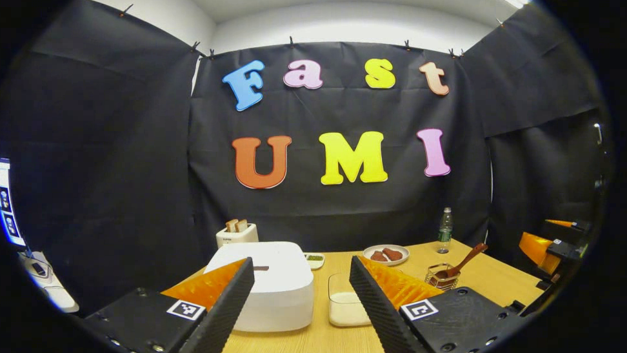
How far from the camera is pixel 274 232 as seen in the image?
938mm

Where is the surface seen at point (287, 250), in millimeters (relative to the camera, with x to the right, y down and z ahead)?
(-65, 210, 486)

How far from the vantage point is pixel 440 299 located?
0.065m

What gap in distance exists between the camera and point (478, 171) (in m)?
0.815

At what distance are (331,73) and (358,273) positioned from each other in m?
1.111

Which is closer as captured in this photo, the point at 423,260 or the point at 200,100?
the point at 423,260

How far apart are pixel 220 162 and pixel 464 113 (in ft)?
4.391

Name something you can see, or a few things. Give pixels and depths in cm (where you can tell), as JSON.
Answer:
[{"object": "holder", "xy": [441, 277], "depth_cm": 39.5}, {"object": "table", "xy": [310, 341]}, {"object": "plastic bottle", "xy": [445, 230], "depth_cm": 65.6}, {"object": "small dish", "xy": [315, 259], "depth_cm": 76.9}, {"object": "white rice cooker", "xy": [275, 286], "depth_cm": 30.9}, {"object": "toaster", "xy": [237, 233], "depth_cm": 68.1}]

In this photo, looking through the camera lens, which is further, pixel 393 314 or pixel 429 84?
pixel 429 84

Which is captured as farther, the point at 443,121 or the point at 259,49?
the point at 259,49

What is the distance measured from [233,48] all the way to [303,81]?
1.988 feet

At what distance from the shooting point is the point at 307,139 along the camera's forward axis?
983 millimetres

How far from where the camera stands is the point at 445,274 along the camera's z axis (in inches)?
15.57

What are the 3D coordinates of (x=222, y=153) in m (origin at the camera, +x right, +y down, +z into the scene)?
(-0.456, -0.127, 0.962)

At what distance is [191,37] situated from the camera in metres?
0.913

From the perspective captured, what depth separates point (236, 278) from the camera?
0.106m

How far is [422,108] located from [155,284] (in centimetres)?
165.7

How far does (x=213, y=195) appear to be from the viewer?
0.935 meters
